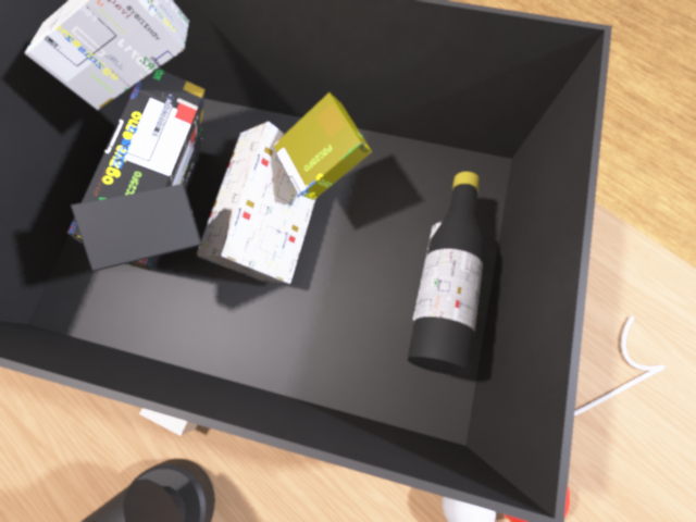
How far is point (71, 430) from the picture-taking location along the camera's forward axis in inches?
18.62

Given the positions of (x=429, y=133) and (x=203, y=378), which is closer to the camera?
(x=203, y=378)

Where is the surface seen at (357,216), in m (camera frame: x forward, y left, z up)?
(0.527, -0.013, 0.062)

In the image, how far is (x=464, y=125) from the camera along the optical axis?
0.497 m

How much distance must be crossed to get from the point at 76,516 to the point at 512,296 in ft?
1.858

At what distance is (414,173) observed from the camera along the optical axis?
0.541 meters

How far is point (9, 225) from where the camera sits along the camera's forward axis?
0.453m

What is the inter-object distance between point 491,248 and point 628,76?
1629 mm

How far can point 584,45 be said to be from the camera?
349 millimetres

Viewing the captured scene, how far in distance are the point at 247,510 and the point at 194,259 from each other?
0.319 meters

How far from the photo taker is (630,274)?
1.617 ft

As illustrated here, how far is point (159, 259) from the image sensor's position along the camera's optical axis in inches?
20.62

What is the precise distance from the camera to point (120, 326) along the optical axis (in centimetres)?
50.1

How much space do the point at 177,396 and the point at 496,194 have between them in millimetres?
458

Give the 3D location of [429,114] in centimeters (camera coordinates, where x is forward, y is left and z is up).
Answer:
(49.4, -10.6, 19.2)

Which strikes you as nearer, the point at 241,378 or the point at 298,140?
the point at 298,140

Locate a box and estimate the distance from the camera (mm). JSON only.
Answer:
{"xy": [108, 44], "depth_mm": 358}

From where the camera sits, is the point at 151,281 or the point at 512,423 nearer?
the point at 512,423
